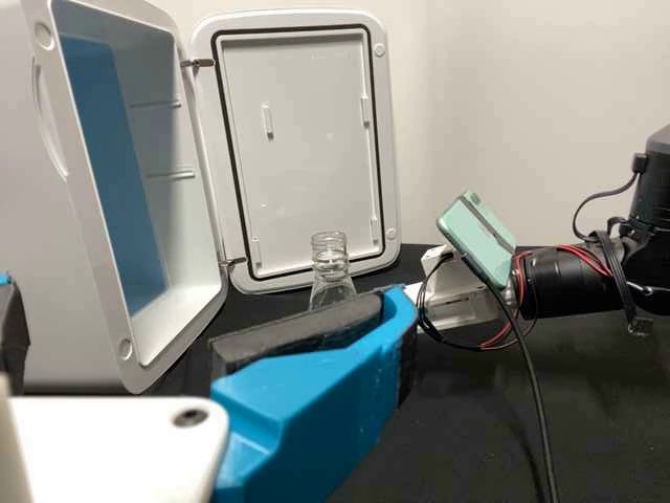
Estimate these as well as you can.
distance from camera to the incubator located at x=79, y=167: 38.2 cm
the point at x=489, y=31 distance to camera: 71.2 cm
